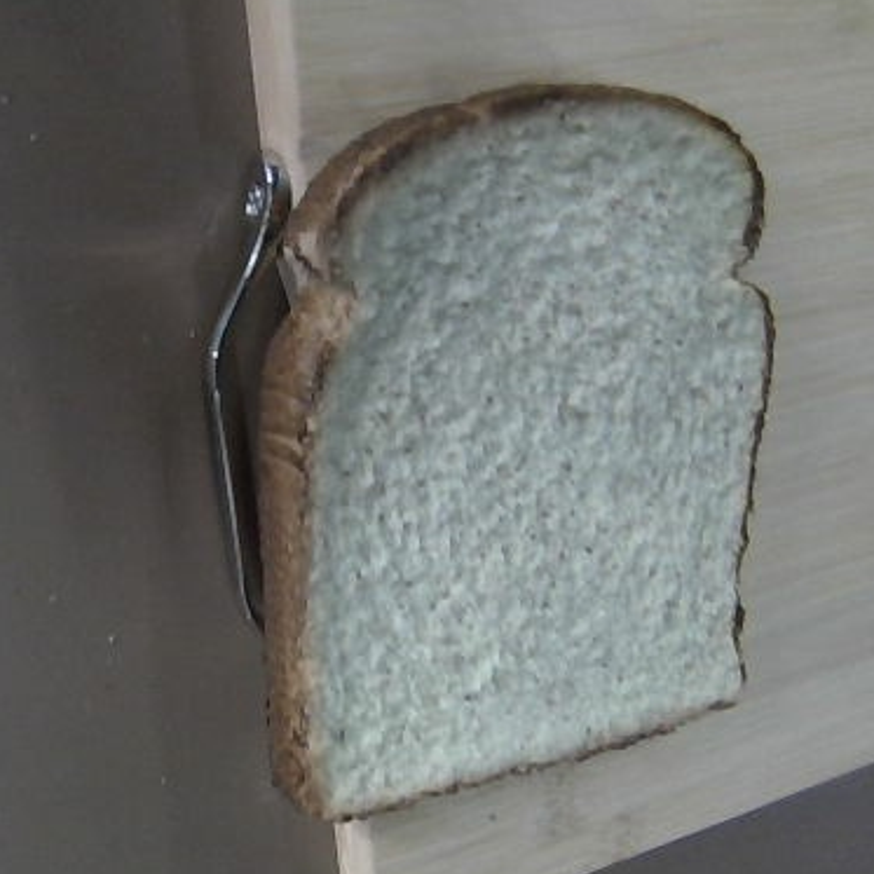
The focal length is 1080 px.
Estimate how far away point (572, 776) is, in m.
0.253
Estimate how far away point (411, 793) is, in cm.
21.5
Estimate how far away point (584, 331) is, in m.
0.201
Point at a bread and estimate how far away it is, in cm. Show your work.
Pixel: (511, 406)
Edge pixels: (515, 90), (515, 769)
Apparent size = 769 − 90 = 679 px
Actual size ≈ 13.1 cm
Distance from the camera = focal length × actual size ÷ apparent size = 1080 × 13.1 ÷ 679 = 20.8 cm
